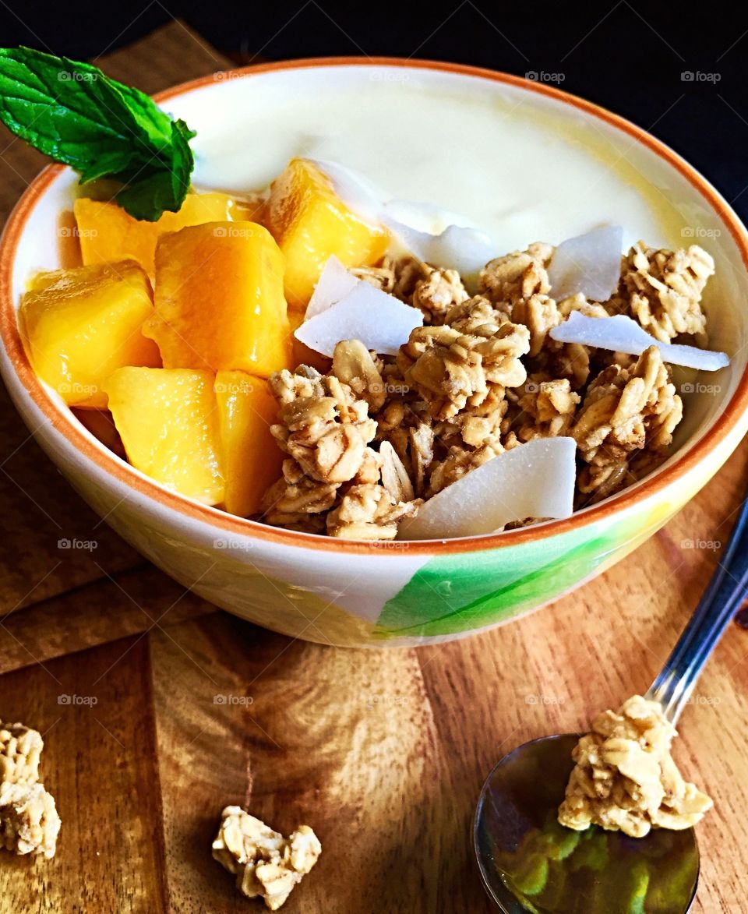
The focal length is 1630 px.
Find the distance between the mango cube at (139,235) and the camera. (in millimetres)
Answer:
approximately 314 millimetres
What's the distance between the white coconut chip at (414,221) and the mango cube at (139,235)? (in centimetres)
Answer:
approximately 6 centimetres
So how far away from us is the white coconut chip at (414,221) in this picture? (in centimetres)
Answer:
approximately 33 centimetres
